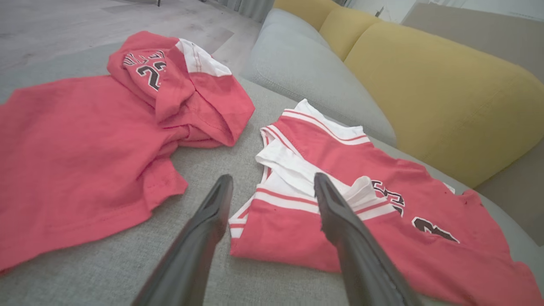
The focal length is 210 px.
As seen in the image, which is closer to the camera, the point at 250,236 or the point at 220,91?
the point at 250,236

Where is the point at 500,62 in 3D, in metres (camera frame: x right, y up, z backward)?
(0.662, 0.291, -0.560)

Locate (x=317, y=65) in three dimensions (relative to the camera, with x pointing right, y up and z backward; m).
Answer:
(0.174, 0.373, -0.791)

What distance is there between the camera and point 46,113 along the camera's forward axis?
14.4 cm

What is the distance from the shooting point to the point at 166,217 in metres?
0.151

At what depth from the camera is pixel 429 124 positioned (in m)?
0.659

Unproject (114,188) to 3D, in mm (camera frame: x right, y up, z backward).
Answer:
(-108, -18, -139)

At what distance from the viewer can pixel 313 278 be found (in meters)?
0.165

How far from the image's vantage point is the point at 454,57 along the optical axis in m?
0.673

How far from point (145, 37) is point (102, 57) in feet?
0.332

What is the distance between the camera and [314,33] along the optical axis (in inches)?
71.15

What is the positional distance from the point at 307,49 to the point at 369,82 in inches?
14.45

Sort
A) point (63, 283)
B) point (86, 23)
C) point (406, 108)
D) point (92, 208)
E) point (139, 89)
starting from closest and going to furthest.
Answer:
point (63, 283), point (92, 208), point (139, 89), point (406, 108), point (86, 23)

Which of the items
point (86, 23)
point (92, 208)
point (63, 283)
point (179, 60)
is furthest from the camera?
point (86, 23)

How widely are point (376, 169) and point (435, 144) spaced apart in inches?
19.11

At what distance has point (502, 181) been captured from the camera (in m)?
0.666

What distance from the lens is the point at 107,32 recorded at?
3.424ft

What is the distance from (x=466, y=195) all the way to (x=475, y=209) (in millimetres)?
27

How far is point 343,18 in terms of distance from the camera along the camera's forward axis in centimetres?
179.2

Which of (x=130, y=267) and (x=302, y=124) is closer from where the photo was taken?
(x=130, y=267)

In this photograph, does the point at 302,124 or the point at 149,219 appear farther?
the point at 302,124

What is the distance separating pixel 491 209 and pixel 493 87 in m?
0.330

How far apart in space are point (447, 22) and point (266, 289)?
166.2 centimetres
